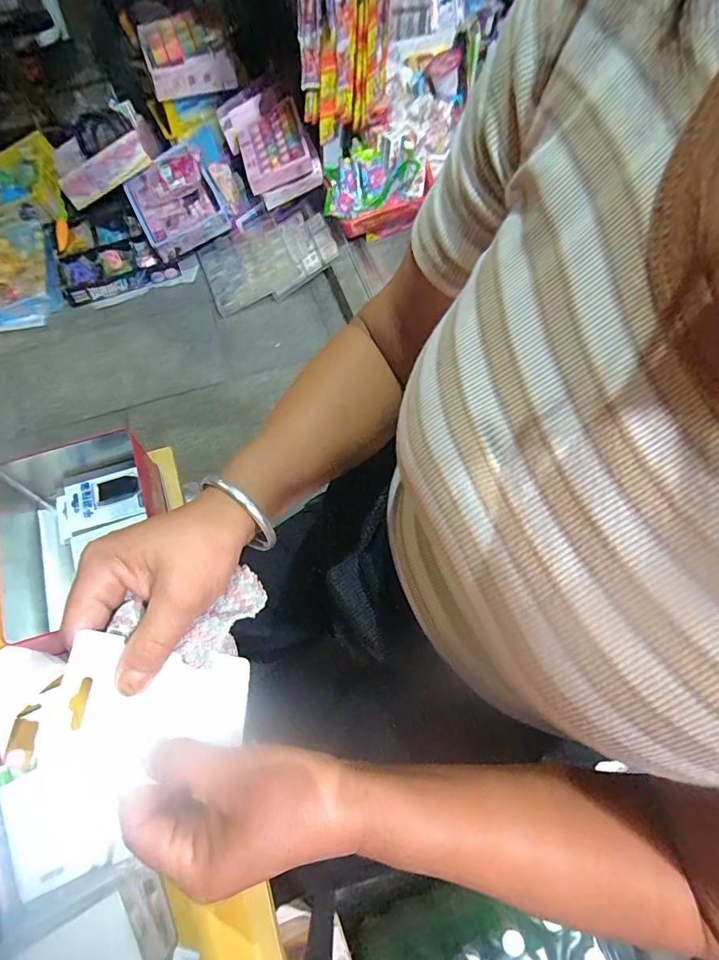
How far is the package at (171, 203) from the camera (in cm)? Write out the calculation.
Opposite edges: (158, 157), (202, 246)
Physical size: about 29.3 cm
Apparent size = sqrt((202 - 158)^2 + (246 - 157)^2) = 99 px
Focal length: about 460 px
Distance from the camera = focal length * physical size / apparent size = 460 * 29.3 / 99 = 136.1 cm
